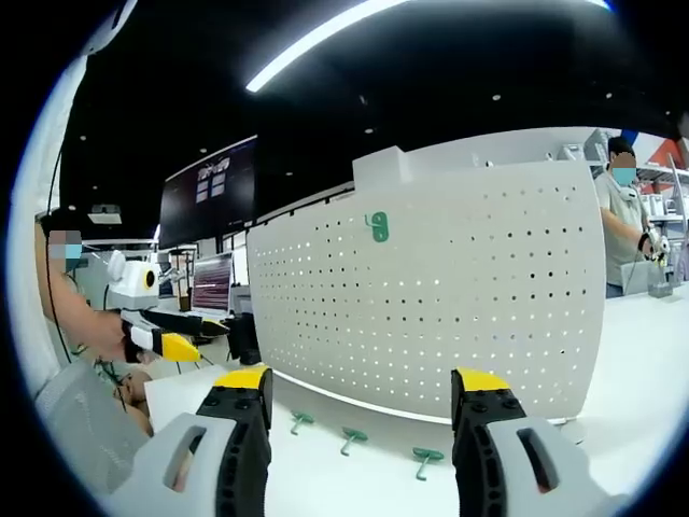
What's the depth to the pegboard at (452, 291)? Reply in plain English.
About 27.8 cm.
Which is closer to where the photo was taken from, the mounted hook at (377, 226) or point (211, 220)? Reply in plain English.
The mounted hook at (377, 226), by the look of it.
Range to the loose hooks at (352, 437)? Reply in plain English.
The depth is 26.4 cm.
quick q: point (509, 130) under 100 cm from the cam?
Nope.
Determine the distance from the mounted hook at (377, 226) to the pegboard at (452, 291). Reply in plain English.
roughly 14.3 cm
